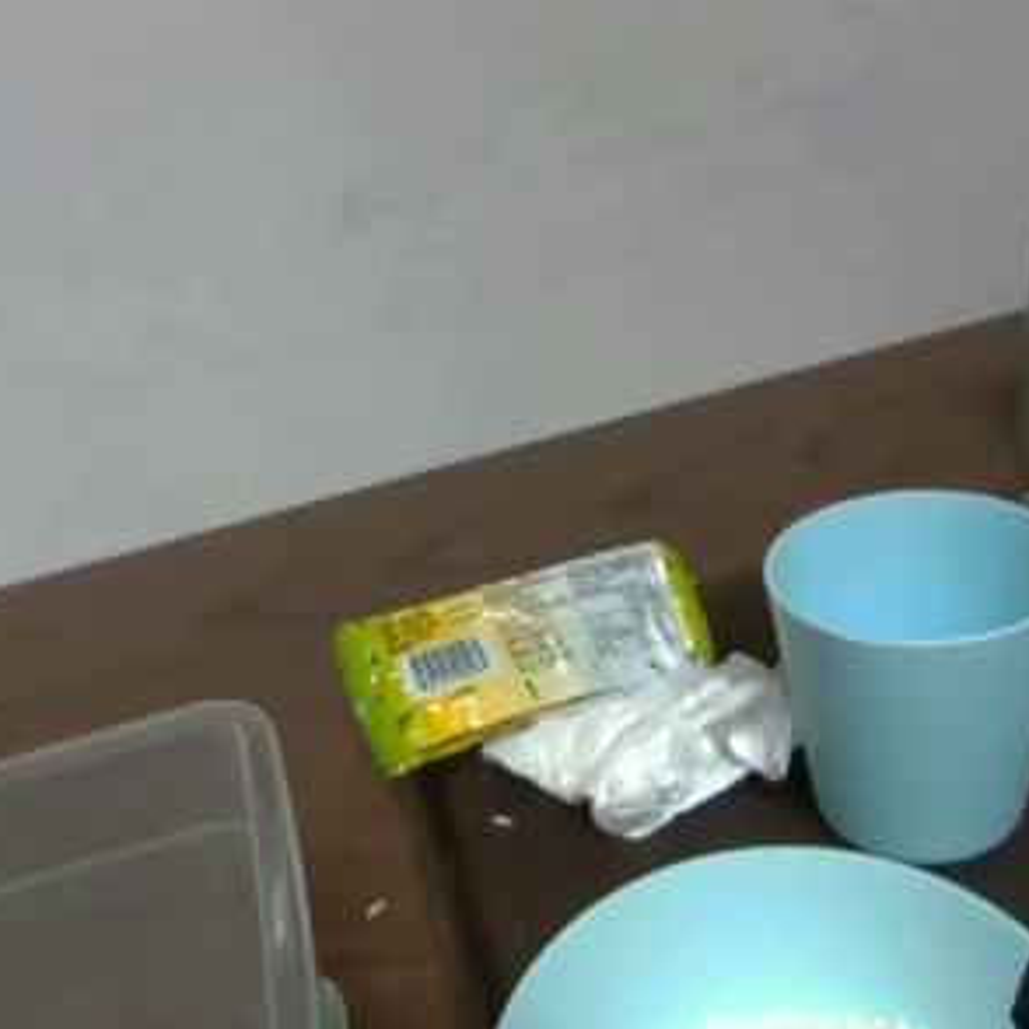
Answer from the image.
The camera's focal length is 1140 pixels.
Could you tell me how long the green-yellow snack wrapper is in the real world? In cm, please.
approximately 12.6 cm
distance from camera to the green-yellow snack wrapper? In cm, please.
approximately 38.0 cm
